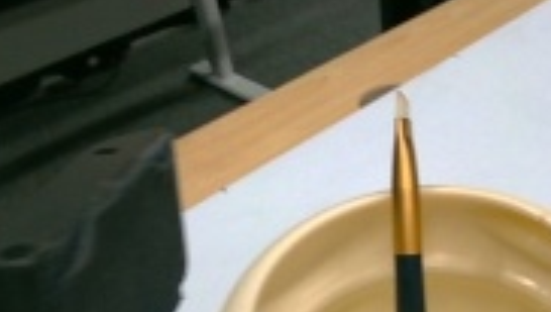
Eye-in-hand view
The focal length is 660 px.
<question>Distance from the thin black brush near x=410, y=301 to the surface at x=204, y=246 (cm)? Round it.</question>
<answer>17</answer>
<question>Out of the thin black brush near x=410, y=301 and the surface at x=92, y=16, which one is the farther away?</question>
<answer>surface at x=92, y=16</answer>
<question>Is it more than 70 centimeters from the camera to the surface at x=204, y=246? (Y/N)</question>
<answer>N</answer>
<question>Judging by depth only, is the surface at x=249, y=286 nearer to the viewer than the surface at x=507, y=101? (Y/N)</question>
<answer>Y</answer>
<question>Does the gap between the lens and the surface at x=28, y=7 exceed 300 centimeters? (Y/N)</question>
<answer>N</answer>
<question>The surface at x=158, y=59 vs the surface at x=494, y=292: is the first one farther from the camera? (Y/N)</question>
<answer>Y</answer>
